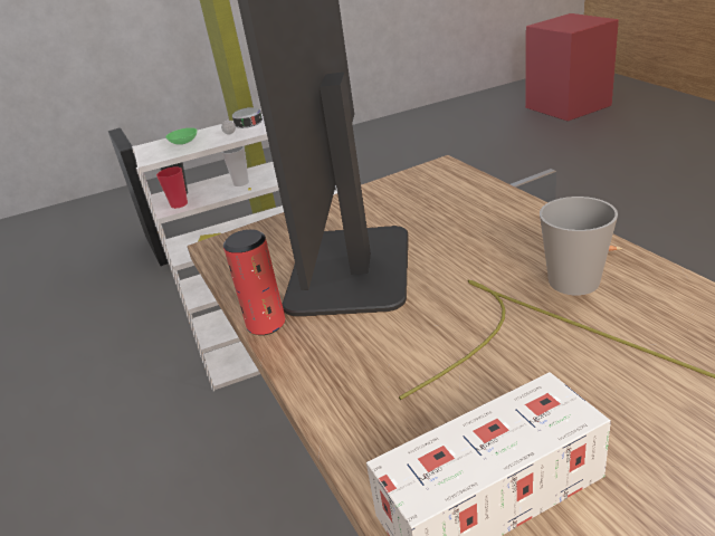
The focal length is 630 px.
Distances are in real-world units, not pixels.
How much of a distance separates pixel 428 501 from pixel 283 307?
0.415 meters

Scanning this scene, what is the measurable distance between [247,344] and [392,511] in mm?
362

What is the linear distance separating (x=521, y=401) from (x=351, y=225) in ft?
1.218

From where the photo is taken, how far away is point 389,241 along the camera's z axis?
957 millimetres

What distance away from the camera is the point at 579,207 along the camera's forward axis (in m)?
0.810

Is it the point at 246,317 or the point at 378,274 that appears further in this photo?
the point at 378,274

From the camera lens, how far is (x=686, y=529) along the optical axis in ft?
1.699

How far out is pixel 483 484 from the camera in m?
0.493

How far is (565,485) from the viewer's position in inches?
21.43

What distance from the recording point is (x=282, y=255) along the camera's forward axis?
0.987 meters

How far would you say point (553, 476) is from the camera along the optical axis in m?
0.529

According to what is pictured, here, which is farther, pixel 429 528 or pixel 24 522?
pixel 24 522

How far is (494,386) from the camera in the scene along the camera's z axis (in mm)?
682

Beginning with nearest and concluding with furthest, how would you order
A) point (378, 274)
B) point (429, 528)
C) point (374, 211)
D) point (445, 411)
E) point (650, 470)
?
point (429, 528), point (650, 470), point (445, 411), point (378, 274), point (374, 211)

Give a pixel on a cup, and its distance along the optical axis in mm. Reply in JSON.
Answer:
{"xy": [577, 248], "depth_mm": 753}

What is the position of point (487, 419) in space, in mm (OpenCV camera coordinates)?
(113, 132, 549)

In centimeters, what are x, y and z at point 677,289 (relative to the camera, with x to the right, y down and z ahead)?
(39.3, 2.7, 78.3)

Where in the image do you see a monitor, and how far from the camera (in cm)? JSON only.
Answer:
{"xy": [320, 161], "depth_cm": 72.9}

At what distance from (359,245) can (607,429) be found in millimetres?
425

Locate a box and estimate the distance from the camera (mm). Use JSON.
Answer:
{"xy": [493, 465], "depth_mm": 507}
